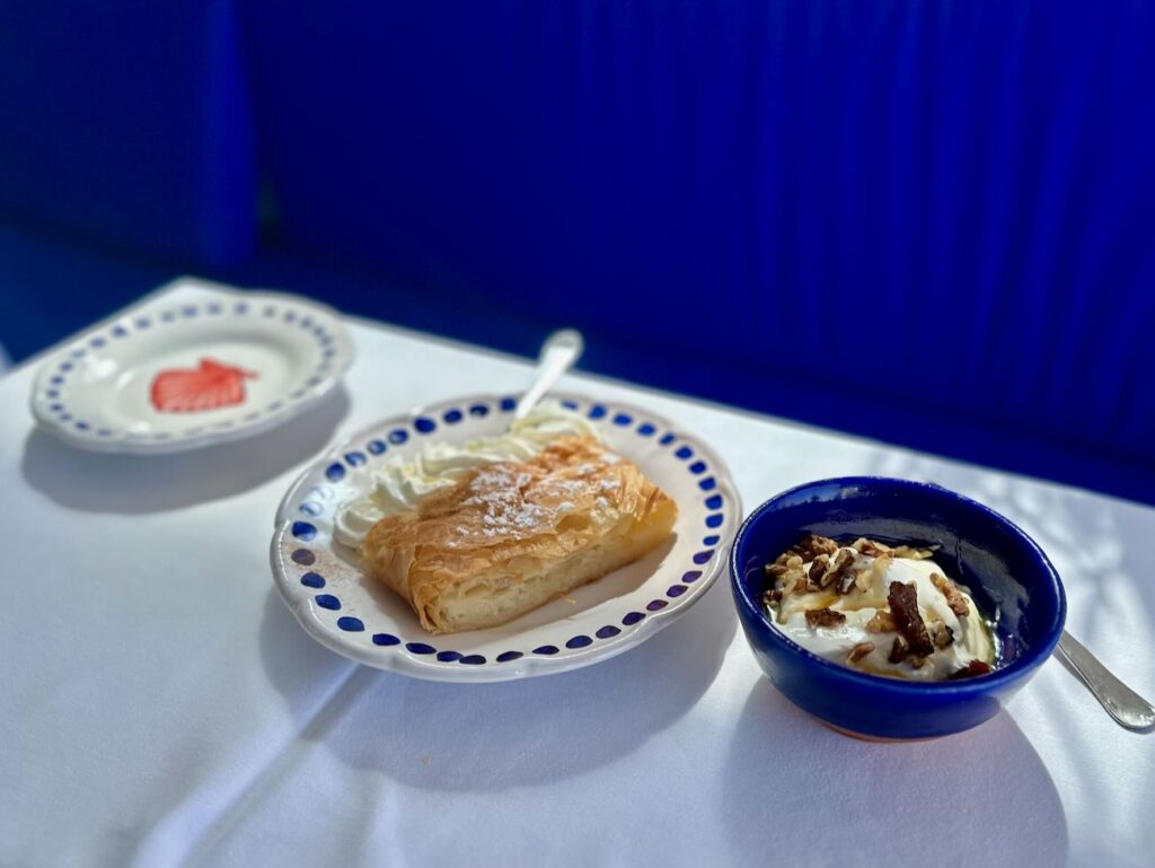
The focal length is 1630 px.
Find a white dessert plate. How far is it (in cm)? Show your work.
Position in the image: (537, 632)
Endpoints: (274, 573), (734, 528)
Apparent span = sqrt((734 - 274)^2 + (573 - 528)^2) = 462 px
Actual span: about 18.7 cm
Distance = focal length * actual span / apparent span = 1630 * 18.7 / 462 = 66.0 cm
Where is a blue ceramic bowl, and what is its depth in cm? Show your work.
Position in the image: (961, 558)
Endpoints: (730, 569), (1060, 631)
Apparent span = sqrt((1060 - 730)^2 + (631 - 569)^2) = 336 px
Actual span: about 12.5 cm
Distance = focal length * actual span / apparent span = 1630 * 12.5 / 336 = 60.6 cm
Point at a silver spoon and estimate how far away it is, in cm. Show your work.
Position in the image: (550, 367)
Endpoints: (516, 420), (575, 331)
Apparent span = sqrt((575 - 516)^2 + (420 - 331)^2) = 107 px
Actual span: about 5.4 cm
Distance = focal length * actual span / apparent span = 1630 * 5.4 / 107 = 82.3 cm
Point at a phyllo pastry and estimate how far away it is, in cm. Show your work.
Position in the image: (519, 534)
Endpoints: (378, 578), (660, 490)
Apparent span = sqrt((660 - 378)^2 + (578 - 490)^2) = 295 px
Actual span: about 12.0 cm
Distance = focal length * actual span / apparent span = 1630 * 12.0 / 295 = 66.3 cm
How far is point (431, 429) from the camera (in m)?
0.764
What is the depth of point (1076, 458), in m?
1.047
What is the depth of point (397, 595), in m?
0.655
